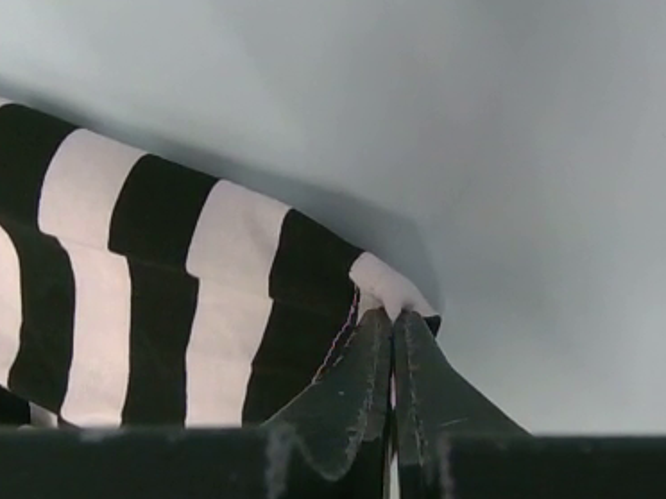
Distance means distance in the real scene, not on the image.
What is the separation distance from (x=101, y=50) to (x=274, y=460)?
16.5cm

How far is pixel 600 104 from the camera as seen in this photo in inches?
5.56

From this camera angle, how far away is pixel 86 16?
18.0cm

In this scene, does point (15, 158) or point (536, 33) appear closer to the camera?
point (536, 33)

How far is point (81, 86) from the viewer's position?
0.622ft

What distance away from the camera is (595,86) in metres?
0.14

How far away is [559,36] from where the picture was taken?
13.9cm

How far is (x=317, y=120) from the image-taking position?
0.17 metres

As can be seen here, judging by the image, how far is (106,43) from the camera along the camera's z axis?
0.18 meters

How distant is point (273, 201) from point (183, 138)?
2.8 centimetres

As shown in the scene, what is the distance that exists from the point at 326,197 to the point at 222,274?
38 millimetres

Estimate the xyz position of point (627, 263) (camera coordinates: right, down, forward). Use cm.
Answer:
(6.7, 0.4, 15.3)

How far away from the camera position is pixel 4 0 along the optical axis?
0.19 m

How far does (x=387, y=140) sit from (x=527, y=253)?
1.66 inches

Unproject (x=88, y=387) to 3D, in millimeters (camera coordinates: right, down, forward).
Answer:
(-81, 47, 242)

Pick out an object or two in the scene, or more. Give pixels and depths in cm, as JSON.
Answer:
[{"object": "striped cloth", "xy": [85, 270], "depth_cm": 22.1}]

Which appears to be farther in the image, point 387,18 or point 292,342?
point 292,342
